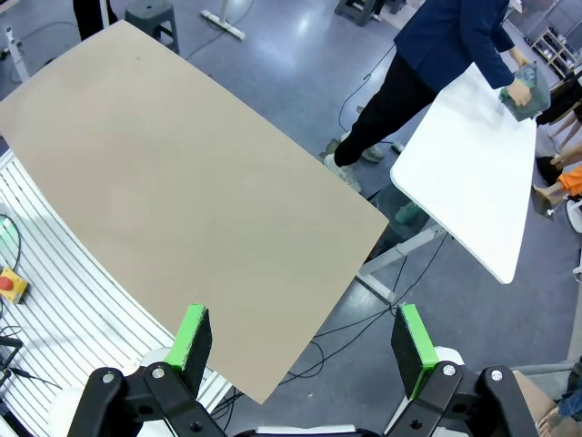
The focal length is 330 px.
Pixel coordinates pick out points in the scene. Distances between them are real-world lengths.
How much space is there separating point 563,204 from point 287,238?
11.907ft

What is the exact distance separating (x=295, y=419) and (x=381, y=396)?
0.496 meters

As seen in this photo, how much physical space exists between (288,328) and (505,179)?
1085 mm

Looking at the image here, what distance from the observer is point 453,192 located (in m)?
1.044

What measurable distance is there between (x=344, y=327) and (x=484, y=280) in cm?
115.2

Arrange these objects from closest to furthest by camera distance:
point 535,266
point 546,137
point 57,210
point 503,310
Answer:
point 57,210, point 503,310, point 535,266, point 546,137

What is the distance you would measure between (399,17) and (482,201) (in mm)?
3153

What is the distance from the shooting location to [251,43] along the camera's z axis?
229.5 cm

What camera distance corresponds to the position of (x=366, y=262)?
165.9 centimetres

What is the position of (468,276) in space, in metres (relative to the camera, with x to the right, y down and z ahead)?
(1.212, 0.341, 2.025)

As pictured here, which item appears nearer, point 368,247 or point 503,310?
point 368,247

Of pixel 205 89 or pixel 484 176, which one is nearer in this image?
pixel 205 89

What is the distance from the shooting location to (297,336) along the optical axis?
733 mm

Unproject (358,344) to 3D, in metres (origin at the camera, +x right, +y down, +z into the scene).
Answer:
(0.360, 0.637, 1.683)

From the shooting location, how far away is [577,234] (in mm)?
2713

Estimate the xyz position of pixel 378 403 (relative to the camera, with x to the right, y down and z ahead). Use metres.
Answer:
(0.474, 0.967, 1.583)

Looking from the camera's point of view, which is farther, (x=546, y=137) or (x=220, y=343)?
(x=546, y=137)

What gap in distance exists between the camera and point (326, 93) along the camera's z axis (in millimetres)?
2278

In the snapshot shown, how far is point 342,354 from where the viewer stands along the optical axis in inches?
64.67

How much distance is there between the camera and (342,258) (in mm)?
835

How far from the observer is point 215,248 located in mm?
756

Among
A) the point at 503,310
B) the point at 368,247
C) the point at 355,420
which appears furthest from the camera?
the point at 503,310

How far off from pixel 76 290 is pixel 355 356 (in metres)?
1.390
